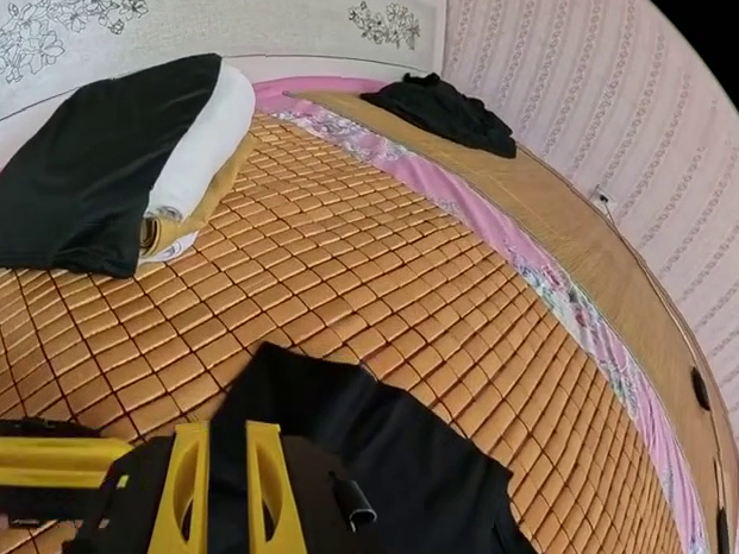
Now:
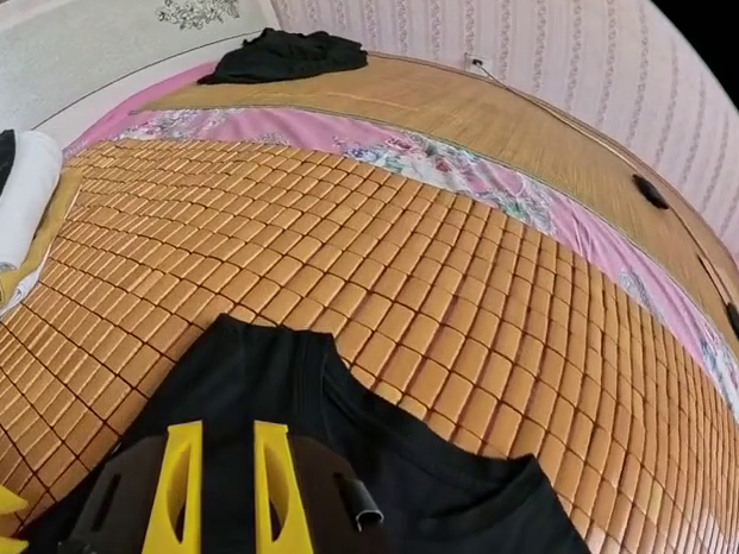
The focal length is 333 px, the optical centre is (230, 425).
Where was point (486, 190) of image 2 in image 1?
[603, 359]
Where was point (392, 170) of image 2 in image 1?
[547, 304]
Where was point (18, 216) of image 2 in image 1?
[202, 161]
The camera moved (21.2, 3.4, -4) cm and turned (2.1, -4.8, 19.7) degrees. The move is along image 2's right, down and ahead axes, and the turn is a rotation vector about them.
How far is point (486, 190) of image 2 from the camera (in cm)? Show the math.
Same point in image 1: (603, 359)
Lens distortion: too large to triangulate
Estimated depth: about 34.0 cm
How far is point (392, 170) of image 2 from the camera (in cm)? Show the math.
Same point in image 1: (547, 304)
Lens distortion: too large to triangulate
Estimated depth: about 38.9 cm
